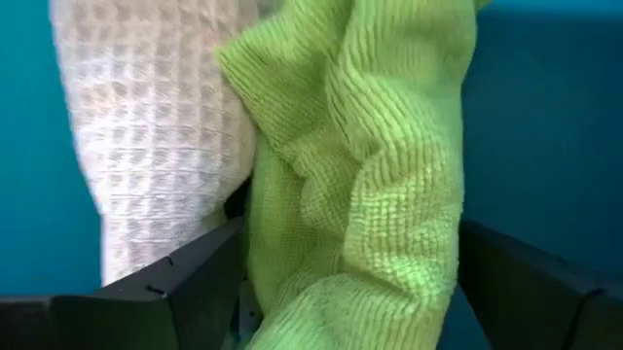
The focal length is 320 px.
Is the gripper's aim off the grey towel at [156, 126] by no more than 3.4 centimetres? no
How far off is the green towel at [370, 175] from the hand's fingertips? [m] 0.037 metres
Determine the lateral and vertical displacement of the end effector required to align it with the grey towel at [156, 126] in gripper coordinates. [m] 0.066 metres left / 0.035 metres up
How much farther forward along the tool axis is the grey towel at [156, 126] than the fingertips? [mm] 13 millimetres
